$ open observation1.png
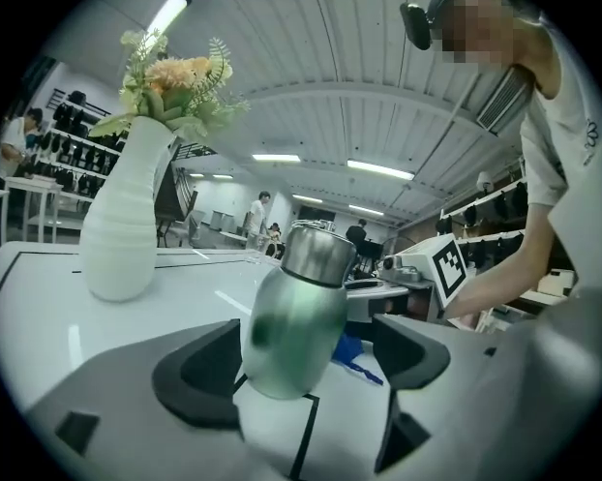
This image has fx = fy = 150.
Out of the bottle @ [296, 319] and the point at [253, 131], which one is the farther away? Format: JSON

{"answer": "point at [253, 131]"}

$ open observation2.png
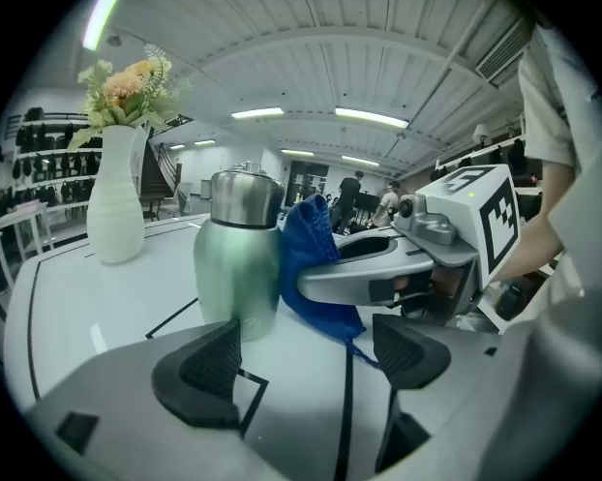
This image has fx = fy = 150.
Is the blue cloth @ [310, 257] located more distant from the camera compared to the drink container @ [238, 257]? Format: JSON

{"answer": true}

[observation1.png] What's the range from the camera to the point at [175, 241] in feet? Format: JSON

{"answer_ft": 7.6}

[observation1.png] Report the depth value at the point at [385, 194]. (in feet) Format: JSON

{"answer_ft": 12.0}

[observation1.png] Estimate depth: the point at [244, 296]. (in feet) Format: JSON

{"answer_ft": 0.8}

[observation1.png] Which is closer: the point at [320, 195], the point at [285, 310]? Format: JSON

{"answer": "point at [285, 310]"}

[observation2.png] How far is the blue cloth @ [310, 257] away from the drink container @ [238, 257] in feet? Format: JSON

{"answer_ft": 0.2}

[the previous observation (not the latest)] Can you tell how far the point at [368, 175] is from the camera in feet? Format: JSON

{"answer_ft": 9.8}

